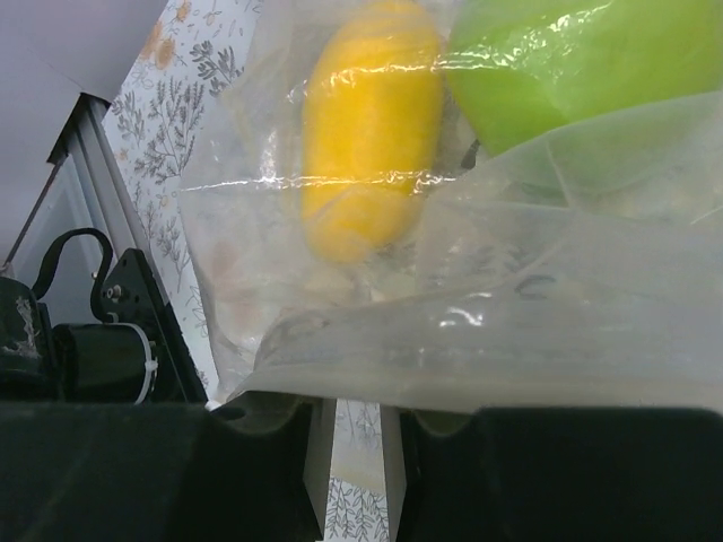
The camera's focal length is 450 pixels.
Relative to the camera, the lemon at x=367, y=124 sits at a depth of 7.7 inches.
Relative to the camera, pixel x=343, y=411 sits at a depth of 8.9 inches.
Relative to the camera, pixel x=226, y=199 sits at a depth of 11.7 inches.
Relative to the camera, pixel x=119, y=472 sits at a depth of 1.2 inches.
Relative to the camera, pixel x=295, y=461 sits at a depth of 3.1 inches.
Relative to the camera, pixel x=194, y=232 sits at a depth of 12.3 inches.
